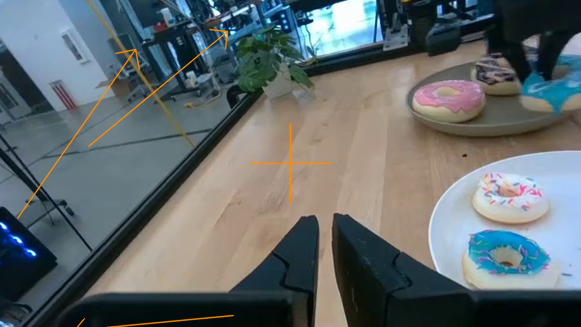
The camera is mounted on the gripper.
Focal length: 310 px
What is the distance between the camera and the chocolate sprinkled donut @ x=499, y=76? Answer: 38.8 cm.
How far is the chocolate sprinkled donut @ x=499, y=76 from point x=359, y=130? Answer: 18.7 cm.
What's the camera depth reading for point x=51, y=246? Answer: 208.8 cm.
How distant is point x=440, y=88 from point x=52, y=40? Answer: 567.2 cm.
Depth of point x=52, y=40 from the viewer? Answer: 446.7 cm.
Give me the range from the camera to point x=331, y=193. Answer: 35.8 cm.
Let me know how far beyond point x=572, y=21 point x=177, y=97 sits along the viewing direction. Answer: 365.5 cm.
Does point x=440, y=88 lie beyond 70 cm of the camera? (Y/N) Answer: N.
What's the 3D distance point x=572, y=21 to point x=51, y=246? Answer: 268.3 cm.
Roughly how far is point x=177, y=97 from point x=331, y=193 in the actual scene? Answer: 391.6 cm.
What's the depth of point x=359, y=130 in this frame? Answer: 46.3 cm.
